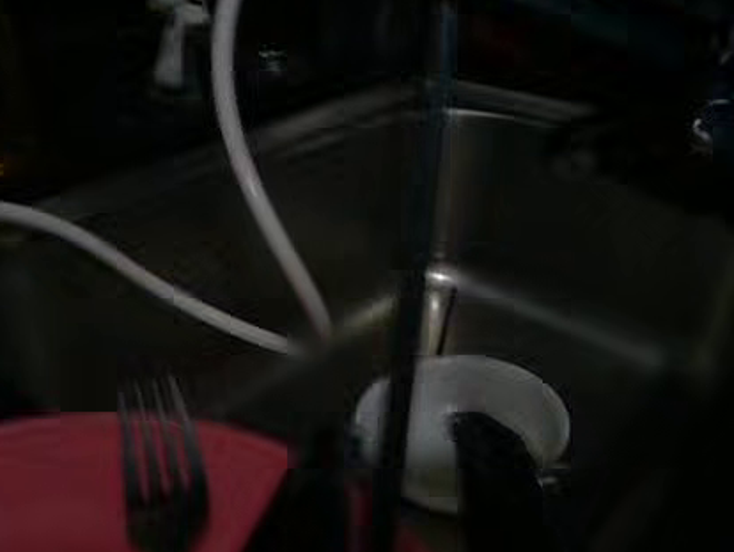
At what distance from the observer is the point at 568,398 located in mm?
566

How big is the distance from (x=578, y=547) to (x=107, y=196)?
431 millimetres

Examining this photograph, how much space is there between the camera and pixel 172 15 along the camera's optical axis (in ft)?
1.647

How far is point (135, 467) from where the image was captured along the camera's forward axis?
0.644 feet

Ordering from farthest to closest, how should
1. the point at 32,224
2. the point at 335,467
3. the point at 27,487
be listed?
the point at 32,224 → the point at 27,487 → the point at 335,467

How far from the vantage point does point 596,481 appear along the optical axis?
0.485 meters

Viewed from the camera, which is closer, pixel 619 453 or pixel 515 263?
pixel 619 453

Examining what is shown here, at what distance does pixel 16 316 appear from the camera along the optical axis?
41.1 centimetres

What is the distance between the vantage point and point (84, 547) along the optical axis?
0.617 feet

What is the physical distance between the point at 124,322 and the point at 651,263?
1.365ft

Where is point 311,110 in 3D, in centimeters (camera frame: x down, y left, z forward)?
(-13.3, 4.6, 59.4)

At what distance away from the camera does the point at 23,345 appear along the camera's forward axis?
1.371 feet

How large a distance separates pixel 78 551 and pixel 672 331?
53.2 centimetres

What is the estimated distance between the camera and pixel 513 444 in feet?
0.309

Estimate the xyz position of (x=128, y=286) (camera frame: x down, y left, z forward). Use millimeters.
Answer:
(7, 153, 459)

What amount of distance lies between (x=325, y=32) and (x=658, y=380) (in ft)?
1.376

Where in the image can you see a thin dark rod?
(412,256)

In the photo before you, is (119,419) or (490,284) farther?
(490,284)
